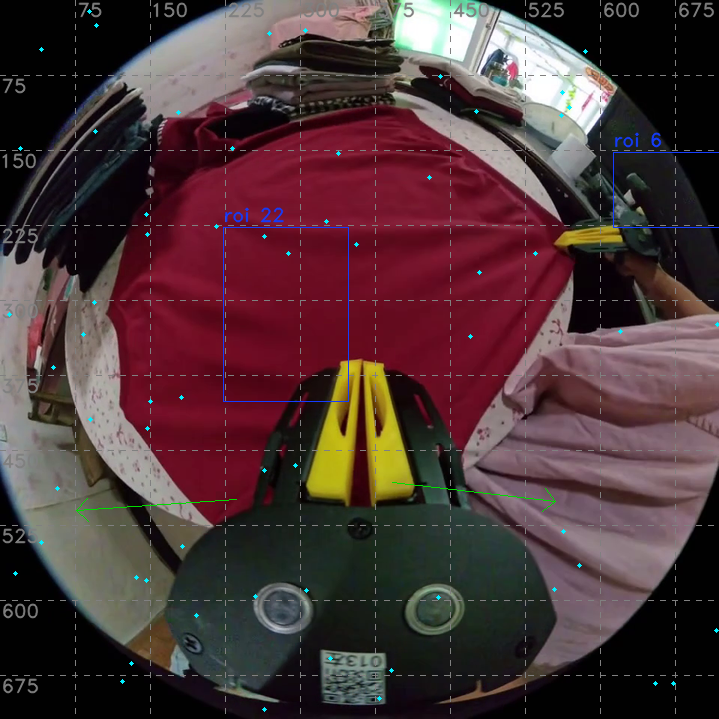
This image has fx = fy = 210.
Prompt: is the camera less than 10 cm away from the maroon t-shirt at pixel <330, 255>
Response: No.

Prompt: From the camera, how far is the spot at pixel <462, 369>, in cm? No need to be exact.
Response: Roughly 17 cm.

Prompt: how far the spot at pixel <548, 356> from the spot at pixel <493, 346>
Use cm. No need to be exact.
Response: Roughly 7 cm.

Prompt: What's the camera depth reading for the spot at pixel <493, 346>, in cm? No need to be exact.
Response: Roughly 17 cm.

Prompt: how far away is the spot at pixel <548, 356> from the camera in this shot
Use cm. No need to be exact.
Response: Roughly 17 cm.

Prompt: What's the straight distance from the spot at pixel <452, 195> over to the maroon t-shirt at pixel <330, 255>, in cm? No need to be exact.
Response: Roughly 18 cm.

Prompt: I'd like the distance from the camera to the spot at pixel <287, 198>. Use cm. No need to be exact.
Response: Roughly 19 cm.

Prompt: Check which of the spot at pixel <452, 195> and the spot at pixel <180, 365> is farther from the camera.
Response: The spot at pixel <452, 195>.

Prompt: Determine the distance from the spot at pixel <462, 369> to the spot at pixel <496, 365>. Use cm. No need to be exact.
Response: Roughly 4 cm.

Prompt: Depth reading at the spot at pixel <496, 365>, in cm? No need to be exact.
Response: Roughly 17 cm.

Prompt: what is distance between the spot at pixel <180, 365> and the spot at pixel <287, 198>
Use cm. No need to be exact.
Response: Roughly 21 cm.

